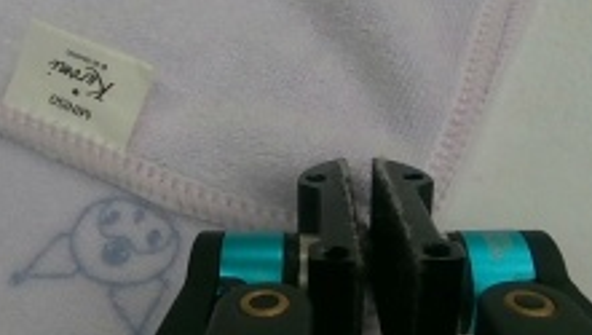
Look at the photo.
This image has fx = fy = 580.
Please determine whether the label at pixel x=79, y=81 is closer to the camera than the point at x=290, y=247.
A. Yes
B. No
B
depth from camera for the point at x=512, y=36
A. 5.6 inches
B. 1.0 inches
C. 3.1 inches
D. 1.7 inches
A
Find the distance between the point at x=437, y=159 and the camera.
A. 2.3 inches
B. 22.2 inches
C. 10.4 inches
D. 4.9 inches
D
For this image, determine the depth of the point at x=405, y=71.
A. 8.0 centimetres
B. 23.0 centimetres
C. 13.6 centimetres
C
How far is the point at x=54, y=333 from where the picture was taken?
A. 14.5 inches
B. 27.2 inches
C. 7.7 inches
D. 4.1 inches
D
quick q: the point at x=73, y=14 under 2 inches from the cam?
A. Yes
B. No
B
